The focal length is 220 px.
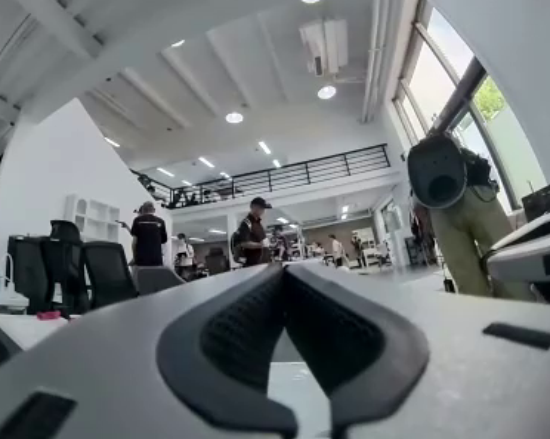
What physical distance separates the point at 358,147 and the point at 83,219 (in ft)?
23.61

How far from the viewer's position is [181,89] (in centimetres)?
596.9

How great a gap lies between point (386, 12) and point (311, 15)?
1758 mm

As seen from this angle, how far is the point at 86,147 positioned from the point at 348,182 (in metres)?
6.38

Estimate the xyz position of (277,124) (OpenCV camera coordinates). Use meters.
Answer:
(0.061, -3.235, 7.192)

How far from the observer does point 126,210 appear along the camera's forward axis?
4169 millimetres

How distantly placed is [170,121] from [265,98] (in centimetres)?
361.7

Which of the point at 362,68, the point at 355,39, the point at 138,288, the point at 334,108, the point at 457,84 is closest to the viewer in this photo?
the point at 138,288

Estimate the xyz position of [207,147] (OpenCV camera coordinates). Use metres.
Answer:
(-2.469, -2.538, 7.603)

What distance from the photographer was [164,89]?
5.85m

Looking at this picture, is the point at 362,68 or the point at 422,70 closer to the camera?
the point at 422,70

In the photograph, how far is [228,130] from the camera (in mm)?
7516

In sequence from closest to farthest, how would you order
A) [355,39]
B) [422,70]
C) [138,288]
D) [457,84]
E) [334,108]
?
1. [138,288]
2. [457,84]
3. [422,70]
4. [355,39]
5. [334,108]

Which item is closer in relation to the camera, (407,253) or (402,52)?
(402,52)

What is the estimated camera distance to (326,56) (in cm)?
428.5

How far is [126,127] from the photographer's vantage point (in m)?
6.89

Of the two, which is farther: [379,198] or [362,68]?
[379,198]

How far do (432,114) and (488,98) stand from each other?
1.74 meters

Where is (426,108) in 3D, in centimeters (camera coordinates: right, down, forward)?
(342.5, -230.2, 394.4)

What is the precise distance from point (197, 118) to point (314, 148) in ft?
14.86

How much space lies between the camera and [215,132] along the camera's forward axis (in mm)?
7578

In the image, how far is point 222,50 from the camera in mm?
4736

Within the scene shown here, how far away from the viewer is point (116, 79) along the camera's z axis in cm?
479.9
